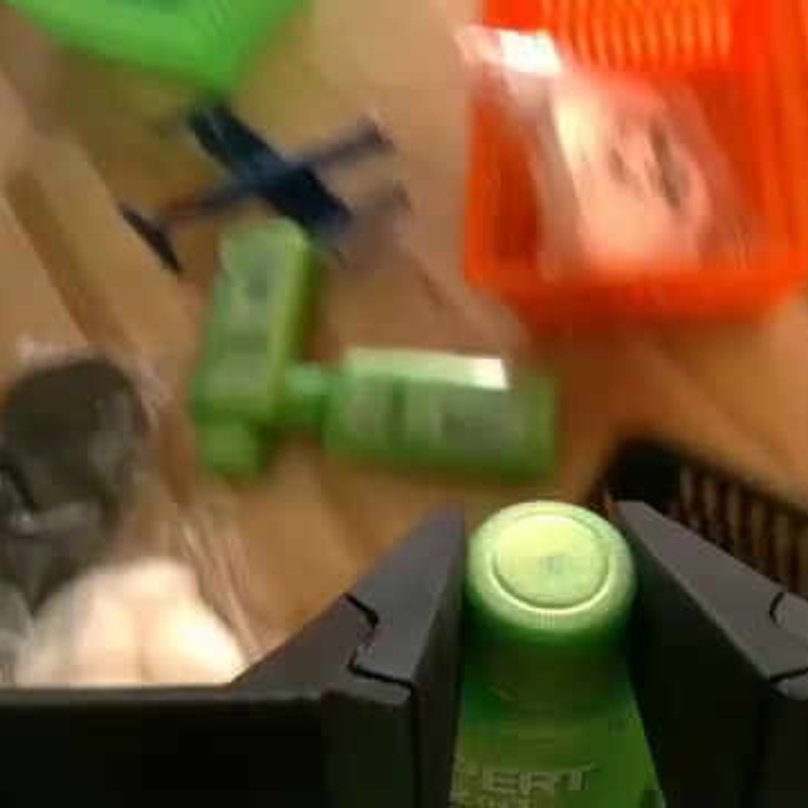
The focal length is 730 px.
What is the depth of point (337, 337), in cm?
28.8
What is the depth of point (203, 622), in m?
0.24
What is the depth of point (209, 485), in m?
0.27
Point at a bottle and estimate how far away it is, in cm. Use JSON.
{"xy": [407, 407], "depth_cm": 24.3}
